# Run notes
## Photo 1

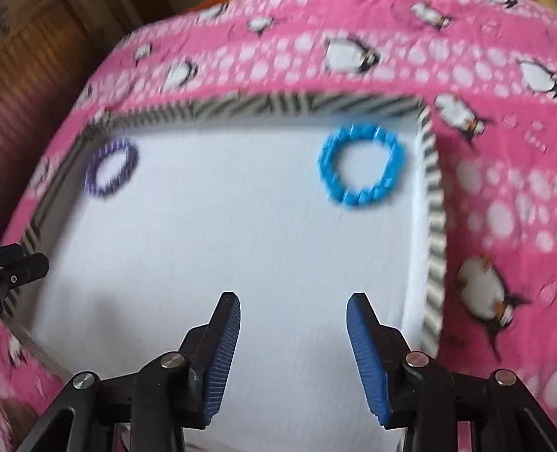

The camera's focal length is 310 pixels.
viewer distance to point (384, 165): 19 cm.
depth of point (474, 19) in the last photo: 22 cm.
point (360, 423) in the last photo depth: 13 cm.
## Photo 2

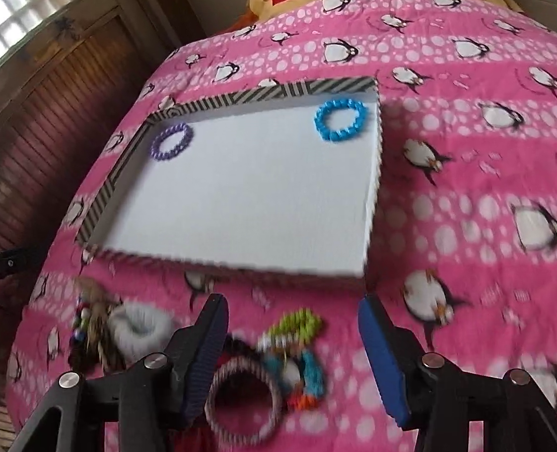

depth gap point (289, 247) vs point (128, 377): 19 cm.
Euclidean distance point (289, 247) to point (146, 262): 14 cm.
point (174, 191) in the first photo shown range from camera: 23 cm.
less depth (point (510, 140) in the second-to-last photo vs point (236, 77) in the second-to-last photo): Point (510, 140) in the second-to-last photo.
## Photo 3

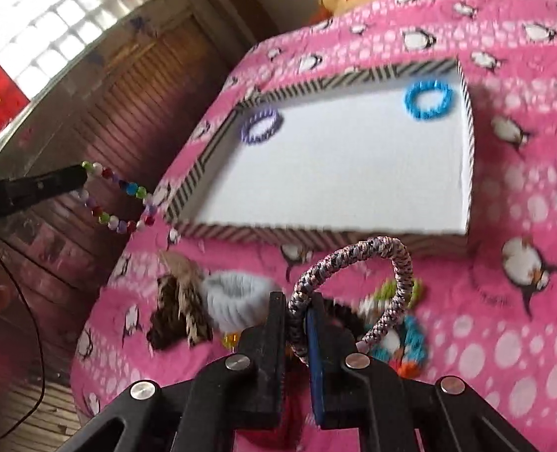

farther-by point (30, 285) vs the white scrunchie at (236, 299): 20 cm.
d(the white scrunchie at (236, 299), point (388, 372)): 16 cm.
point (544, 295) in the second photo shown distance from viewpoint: 16 cm.
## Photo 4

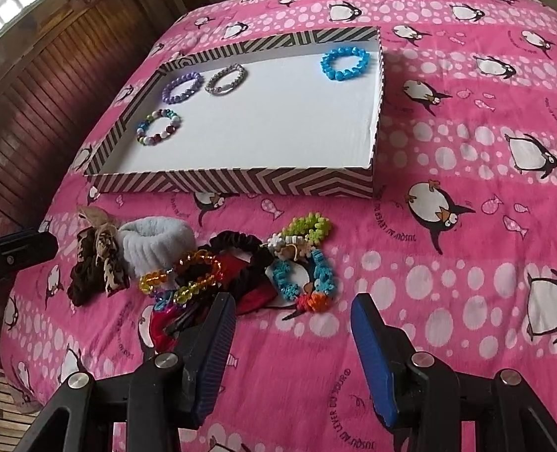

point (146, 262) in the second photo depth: 28 cm.
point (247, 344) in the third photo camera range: 9 cm.
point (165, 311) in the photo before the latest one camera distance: 29 cm.
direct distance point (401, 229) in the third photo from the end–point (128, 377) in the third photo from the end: 22 cm.
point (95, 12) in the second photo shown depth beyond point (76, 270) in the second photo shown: 16 cm.
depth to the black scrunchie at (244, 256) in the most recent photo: 23 cm.
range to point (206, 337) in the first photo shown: 9 cm.
